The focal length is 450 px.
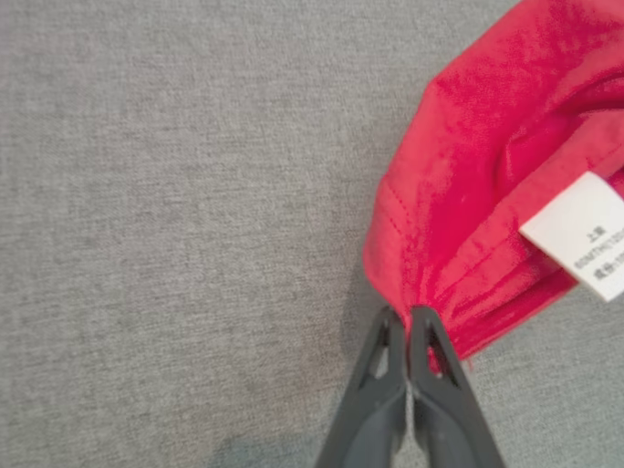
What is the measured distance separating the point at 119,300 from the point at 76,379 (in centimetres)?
2.6

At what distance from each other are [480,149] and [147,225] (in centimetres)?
11.3

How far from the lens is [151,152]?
0.570 ft

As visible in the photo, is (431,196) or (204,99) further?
(204,99)

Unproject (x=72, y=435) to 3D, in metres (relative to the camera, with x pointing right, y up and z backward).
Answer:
(-0.068, -0.058, -0.139)

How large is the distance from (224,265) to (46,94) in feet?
0.279

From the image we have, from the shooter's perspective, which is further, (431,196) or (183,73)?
(183,73)

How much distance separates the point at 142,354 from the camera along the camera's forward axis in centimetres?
14.9

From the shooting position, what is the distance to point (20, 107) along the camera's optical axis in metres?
0.176

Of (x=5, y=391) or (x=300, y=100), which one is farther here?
(x=300, y=100)

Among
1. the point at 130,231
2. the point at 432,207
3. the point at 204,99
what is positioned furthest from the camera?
the point at 204,99

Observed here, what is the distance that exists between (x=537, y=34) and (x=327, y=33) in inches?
3.78

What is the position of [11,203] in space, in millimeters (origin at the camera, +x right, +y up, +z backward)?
(-92, 9, -163)

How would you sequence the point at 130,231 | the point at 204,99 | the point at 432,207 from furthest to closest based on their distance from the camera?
the point at 204,99
the point at 130,231
the point at 432,207

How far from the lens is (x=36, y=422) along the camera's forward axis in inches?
5.51

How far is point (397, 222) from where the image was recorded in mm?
127

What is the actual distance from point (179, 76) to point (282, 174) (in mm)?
54

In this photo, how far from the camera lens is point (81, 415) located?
14.1 centimetres

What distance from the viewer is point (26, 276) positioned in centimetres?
15.4

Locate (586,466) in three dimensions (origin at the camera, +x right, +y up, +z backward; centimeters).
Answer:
(10.7, -9.2, -15.0)

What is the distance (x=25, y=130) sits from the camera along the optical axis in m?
0.173

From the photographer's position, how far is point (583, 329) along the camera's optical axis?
0.552 ft

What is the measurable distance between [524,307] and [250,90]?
0.131 m
